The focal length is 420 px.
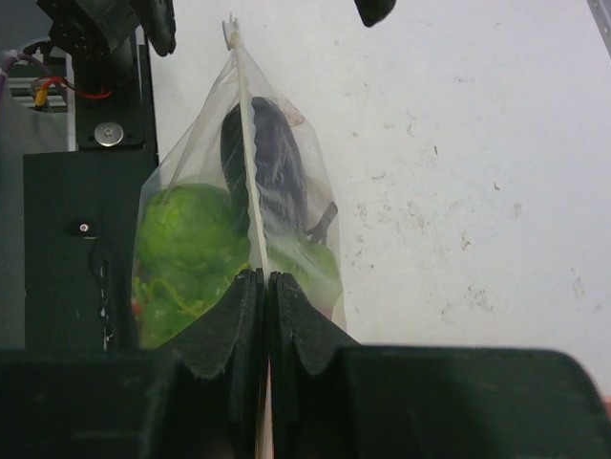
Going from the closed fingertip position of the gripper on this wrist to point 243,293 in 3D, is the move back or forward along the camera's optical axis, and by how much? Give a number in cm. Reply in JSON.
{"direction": "back", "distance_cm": 3.2}

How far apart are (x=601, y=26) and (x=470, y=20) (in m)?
0.255

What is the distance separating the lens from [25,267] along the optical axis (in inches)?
14.94

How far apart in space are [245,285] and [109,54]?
0.374 metres

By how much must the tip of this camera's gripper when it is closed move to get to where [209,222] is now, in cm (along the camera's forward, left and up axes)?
(8.3, 4.0, 2.2)

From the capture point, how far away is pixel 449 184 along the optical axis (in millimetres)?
538

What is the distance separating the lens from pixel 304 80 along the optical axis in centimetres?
52.8

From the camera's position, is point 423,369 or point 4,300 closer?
point 423,369

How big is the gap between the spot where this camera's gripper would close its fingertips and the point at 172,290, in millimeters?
98

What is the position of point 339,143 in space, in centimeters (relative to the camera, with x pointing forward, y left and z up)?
(51.4, -4.1, 10.5)

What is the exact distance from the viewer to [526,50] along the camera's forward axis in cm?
64.6

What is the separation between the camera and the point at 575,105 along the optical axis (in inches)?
25.09

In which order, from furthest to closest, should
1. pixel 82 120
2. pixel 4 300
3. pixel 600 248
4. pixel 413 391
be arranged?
1. pixel 600 248
2. pixel 82 120
3. pixel 4 300
4. pixel 413 391

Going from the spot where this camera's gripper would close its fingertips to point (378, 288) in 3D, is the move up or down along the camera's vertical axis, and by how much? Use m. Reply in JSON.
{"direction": "down", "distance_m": 0.048}

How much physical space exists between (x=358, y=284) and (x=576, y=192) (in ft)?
1.146

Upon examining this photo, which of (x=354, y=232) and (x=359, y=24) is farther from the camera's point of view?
(x=359, y=24)

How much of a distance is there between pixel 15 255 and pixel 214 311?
38.2 cm

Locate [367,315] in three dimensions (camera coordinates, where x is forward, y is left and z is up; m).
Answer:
(0.460, -0.066, -0.093)

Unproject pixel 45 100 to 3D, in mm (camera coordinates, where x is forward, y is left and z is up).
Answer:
(423, 280, 138)

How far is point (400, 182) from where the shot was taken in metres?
0.520

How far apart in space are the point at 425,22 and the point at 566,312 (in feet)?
1.423

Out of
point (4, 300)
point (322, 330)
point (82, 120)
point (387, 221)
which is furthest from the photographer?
point (387, 221)

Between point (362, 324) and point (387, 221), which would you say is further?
point (387, 221)

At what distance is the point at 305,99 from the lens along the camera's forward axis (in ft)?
1.706

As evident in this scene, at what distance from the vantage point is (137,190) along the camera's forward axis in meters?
0.427

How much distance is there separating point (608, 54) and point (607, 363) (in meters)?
0.485

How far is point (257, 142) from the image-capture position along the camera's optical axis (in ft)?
0.653
